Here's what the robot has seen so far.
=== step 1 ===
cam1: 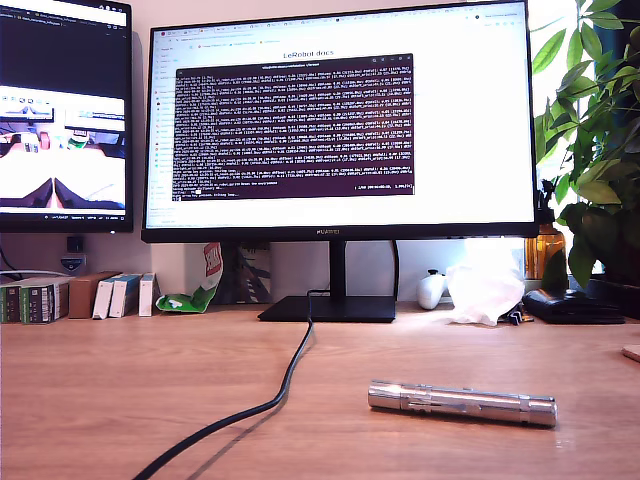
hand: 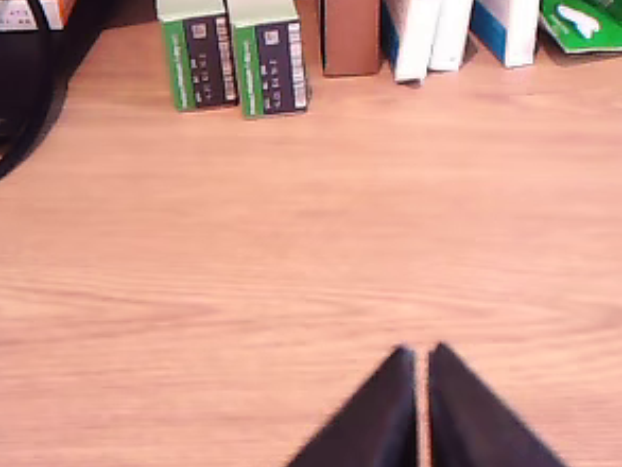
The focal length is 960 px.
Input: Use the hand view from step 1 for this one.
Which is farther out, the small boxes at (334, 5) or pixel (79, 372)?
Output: The small boxes at (334, 5) is the farther one.
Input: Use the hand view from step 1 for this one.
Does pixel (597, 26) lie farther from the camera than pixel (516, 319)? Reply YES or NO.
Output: YES.
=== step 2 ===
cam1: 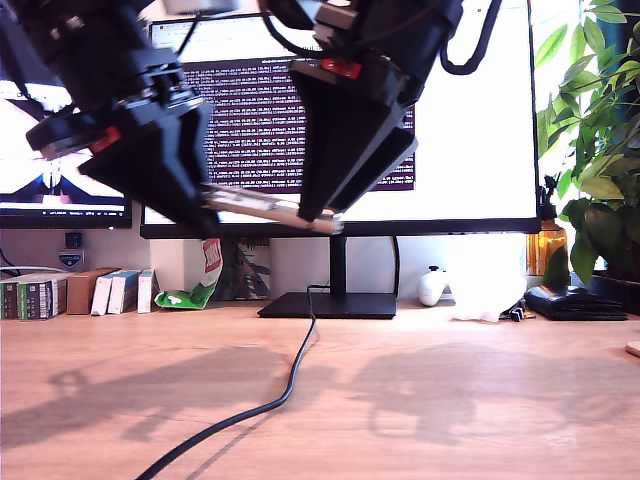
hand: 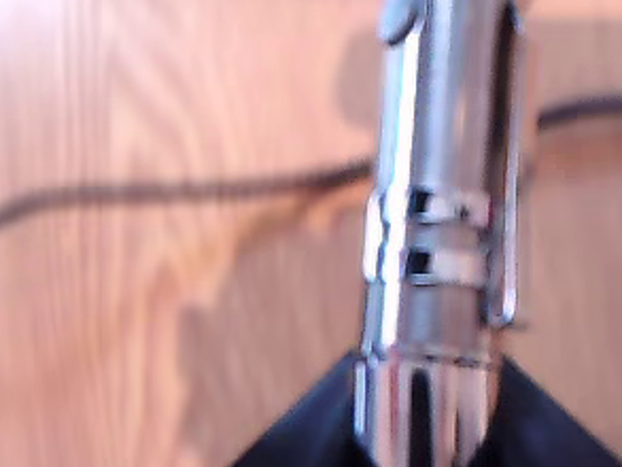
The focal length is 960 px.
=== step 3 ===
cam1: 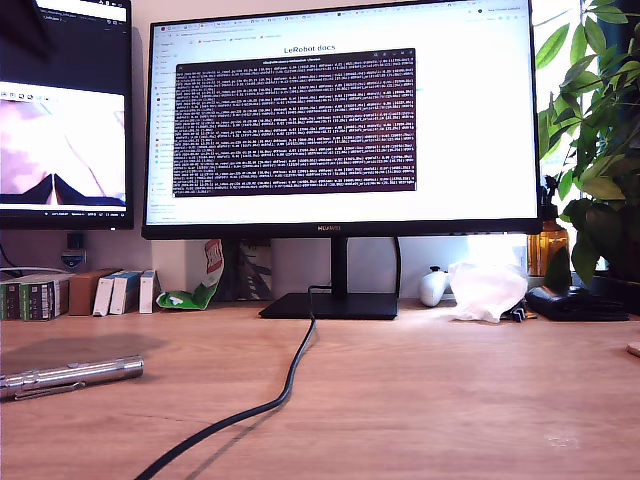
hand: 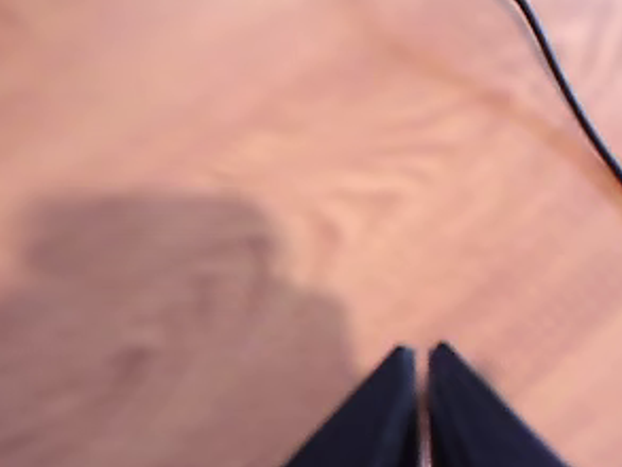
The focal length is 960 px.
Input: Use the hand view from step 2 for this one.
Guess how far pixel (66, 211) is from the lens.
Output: 12.6 inches from the camera.
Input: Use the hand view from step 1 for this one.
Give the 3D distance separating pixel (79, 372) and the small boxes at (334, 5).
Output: Straight line: 9.2 inches.
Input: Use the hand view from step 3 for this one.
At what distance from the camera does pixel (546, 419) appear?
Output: The depth is 14.9 inches.
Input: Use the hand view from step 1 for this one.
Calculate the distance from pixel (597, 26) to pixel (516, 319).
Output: About 9.3 inches.
